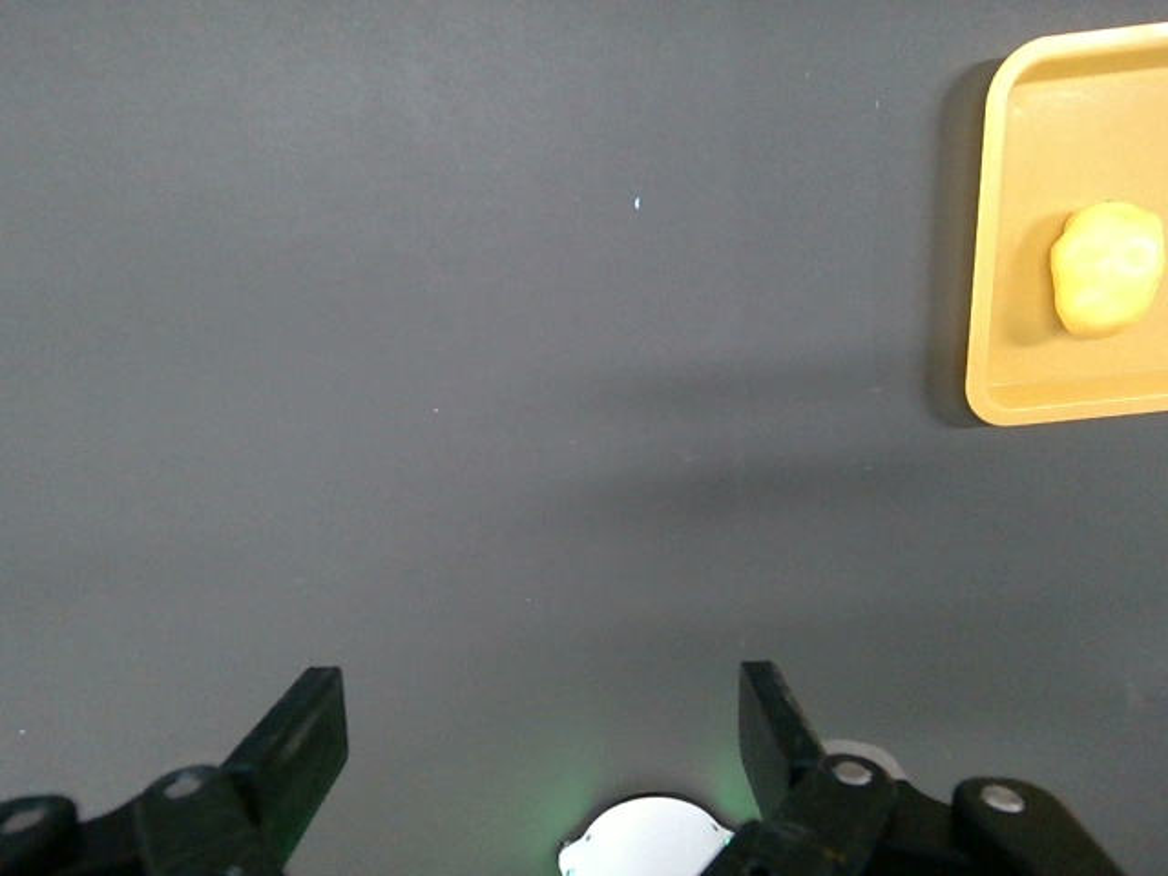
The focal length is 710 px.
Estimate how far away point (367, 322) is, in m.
0.54
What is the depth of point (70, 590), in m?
0.61
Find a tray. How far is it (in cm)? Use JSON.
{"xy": [1022, 391], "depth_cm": 54.9}
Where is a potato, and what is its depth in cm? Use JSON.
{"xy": [1108, 269], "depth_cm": 47.8}
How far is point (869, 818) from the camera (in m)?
0.10
